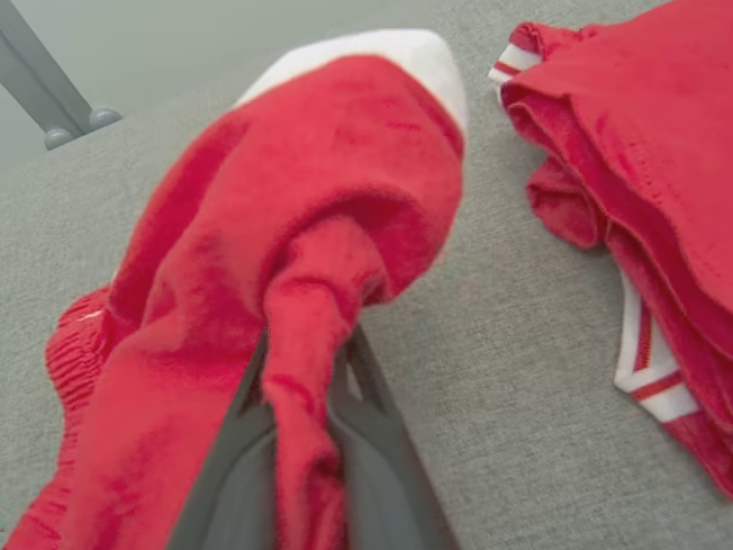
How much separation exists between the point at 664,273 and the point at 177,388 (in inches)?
5.12

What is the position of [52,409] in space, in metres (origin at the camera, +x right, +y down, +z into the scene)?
(-0.132, 0.057, 0.215)

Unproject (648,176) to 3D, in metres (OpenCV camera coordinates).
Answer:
(0.081, -0.029, 0.172)

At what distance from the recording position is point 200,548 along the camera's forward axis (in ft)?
0.20

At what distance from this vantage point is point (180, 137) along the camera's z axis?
0.32 m

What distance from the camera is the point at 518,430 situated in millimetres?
174

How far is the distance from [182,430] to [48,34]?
25.12 inches

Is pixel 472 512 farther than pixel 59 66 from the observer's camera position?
No

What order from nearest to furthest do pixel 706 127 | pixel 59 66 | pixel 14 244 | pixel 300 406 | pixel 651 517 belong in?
1. pixel 300 406
2. pixel 651 517
3. pixel 706 127
4. pixel 14 244
5. pixel 59 66

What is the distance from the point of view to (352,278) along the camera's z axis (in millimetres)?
91

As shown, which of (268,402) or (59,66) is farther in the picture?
(59,66)

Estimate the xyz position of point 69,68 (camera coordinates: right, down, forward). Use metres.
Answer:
(-0.343, -0.240, 0.599)

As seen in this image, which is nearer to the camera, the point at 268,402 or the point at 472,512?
the point at 268,402

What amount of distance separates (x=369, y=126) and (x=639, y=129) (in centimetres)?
12.0

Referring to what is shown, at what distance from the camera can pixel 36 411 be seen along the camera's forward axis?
21.6 cm

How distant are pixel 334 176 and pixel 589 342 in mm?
125

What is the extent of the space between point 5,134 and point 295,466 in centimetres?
75.0

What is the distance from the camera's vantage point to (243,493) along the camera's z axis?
66mm

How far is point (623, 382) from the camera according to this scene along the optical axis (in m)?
0.17

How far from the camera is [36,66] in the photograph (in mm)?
591

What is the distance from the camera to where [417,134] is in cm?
10.2

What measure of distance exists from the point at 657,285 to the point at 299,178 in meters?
0.12

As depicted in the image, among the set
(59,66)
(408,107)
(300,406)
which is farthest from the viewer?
(59,66)
